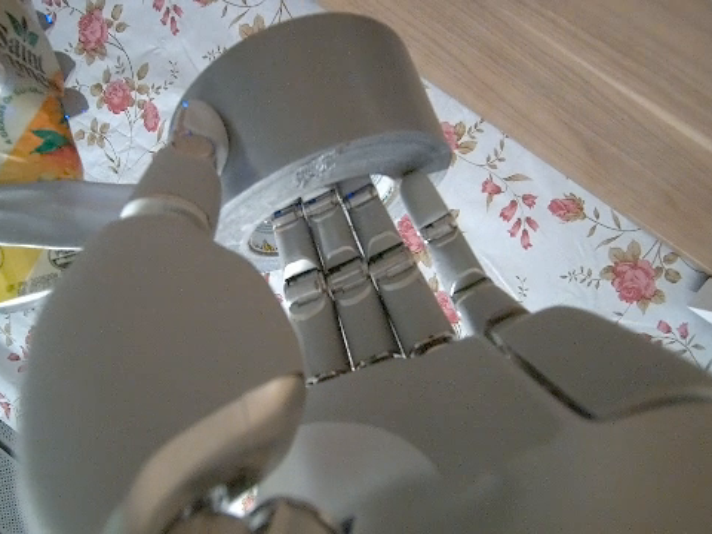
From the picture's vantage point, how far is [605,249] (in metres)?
0.487

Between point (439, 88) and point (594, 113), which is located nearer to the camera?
point (594, 113)

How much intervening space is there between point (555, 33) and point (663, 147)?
0.143 metres

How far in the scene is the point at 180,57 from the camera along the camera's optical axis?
44.7cm

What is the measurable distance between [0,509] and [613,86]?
1.678 metres

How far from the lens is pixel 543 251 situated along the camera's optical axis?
484 millimetres

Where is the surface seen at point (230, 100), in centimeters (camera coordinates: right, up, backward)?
(-4.1, 5.0, -10.5)

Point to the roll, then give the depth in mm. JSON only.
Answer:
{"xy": [313, 103], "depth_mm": 103}

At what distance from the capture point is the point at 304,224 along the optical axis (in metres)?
0.121

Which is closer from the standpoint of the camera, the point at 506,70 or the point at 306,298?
the point at 306,298

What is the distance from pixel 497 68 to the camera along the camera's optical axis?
0.363 metres

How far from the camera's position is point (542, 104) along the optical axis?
14.80 inches

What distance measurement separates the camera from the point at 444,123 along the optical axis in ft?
1.554

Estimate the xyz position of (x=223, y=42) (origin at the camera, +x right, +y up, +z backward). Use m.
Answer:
(-0.186, 0.286, -0.448)

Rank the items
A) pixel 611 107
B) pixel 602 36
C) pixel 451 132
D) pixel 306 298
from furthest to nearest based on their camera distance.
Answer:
pixel 451 132 → pixel 611 107 → pixel 602 36 → pixel 306 298

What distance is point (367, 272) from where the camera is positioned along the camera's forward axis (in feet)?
0.373

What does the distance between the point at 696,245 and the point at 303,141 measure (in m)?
0.527

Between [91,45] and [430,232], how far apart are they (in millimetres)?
590
